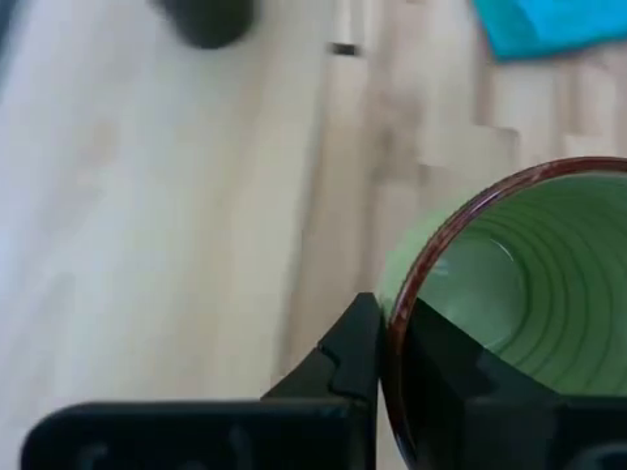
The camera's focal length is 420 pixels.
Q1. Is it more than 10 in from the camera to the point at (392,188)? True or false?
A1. True.

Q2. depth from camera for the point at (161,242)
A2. 23.5 cm.

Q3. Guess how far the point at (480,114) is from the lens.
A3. 38.6 cm.

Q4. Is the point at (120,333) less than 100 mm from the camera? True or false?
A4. False.

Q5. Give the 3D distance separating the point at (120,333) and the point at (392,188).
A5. 24.8 cm.

